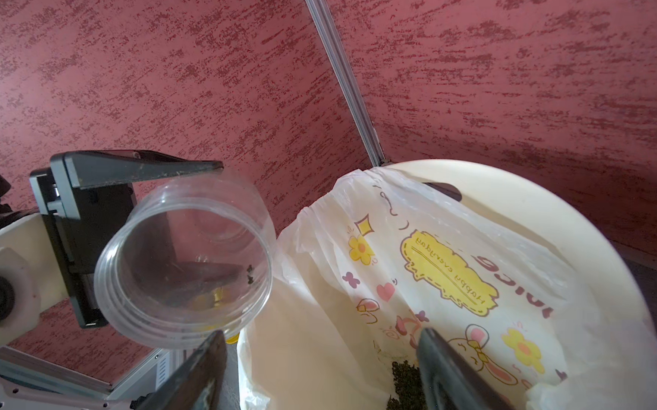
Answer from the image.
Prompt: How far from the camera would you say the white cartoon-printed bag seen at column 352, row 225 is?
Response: I'd estimate 0.294 metres.

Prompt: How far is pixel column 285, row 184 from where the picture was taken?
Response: Roughly 0.736 metres.

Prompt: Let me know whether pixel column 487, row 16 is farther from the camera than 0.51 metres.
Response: no

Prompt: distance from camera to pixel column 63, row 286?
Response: The depth is 0.152 metres.

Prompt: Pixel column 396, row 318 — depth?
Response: I'd say 0.313 metres.

